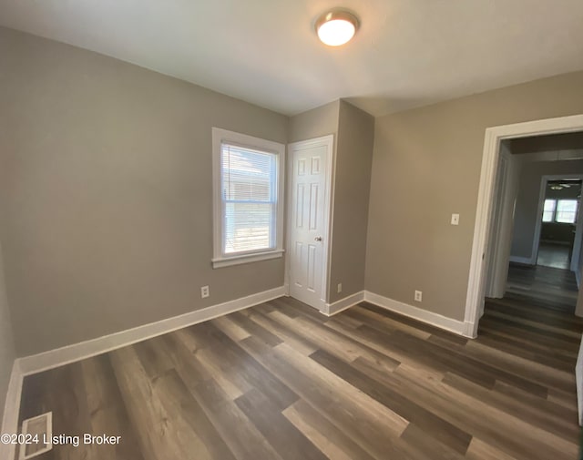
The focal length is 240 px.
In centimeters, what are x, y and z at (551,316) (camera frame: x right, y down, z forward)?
(346, 115, 317)

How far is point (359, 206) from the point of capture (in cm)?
326

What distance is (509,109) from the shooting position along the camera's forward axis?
2.29 metres

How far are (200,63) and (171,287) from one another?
7.19ft

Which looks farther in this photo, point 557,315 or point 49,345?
point 557,315

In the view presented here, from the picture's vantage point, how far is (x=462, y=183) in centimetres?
261

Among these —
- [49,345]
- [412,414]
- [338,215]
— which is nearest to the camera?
[412,414]

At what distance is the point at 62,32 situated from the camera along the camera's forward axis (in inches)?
69.0

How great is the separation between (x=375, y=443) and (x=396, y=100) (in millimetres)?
3096

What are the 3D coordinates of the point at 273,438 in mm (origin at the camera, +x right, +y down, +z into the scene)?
(-106, 1246, 1426)

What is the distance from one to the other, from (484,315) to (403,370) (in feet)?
6.42

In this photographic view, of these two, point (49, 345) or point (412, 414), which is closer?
point (412, 414)

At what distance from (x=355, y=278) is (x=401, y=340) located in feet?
3.35

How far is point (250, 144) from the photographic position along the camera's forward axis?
9.77 ft

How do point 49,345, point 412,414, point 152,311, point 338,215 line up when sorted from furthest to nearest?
1. point 338,215
2. point 152,311
3. point 49,345
4. point 412,414

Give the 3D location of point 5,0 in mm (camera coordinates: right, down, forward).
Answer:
(-1739, -1398, 1454)

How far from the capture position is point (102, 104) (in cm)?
204

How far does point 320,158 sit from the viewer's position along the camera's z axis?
9.84ft

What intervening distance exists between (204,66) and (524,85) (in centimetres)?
294

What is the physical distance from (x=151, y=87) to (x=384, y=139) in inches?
107

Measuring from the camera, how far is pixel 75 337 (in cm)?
206

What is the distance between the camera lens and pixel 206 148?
264 cm

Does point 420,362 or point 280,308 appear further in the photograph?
point 280,308
